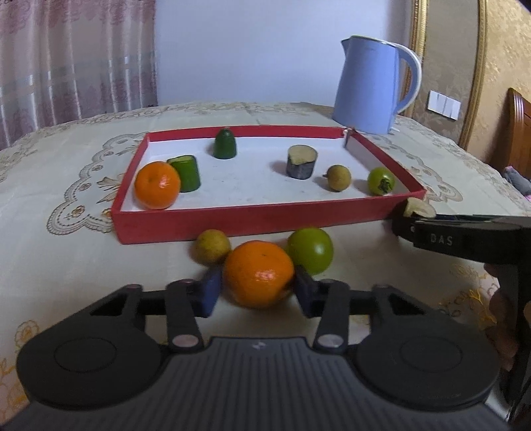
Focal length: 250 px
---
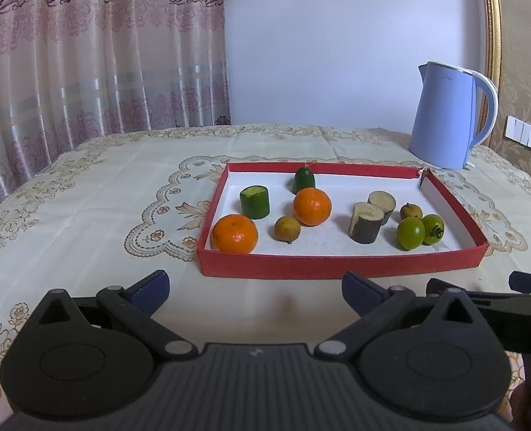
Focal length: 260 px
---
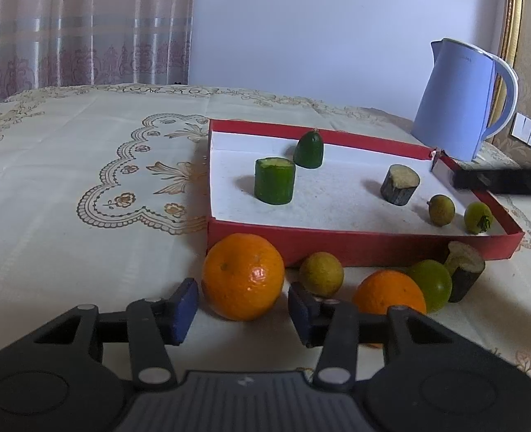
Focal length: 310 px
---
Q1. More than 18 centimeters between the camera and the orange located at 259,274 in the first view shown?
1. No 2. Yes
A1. 1

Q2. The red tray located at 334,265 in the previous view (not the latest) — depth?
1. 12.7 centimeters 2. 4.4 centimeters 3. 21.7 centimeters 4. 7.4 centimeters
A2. 3

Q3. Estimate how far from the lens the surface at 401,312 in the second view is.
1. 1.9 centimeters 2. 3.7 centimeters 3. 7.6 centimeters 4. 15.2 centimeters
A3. 3

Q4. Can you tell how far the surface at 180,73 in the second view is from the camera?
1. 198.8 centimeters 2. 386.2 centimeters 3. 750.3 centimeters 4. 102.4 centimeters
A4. 4

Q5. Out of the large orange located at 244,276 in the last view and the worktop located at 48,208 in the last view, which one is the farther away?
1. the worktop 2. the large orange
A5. 1

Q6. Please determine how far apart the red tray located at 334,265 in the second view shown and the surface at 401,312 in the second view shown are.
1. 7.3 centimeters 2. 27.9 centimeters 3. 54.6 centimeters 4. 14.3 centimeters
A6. 4

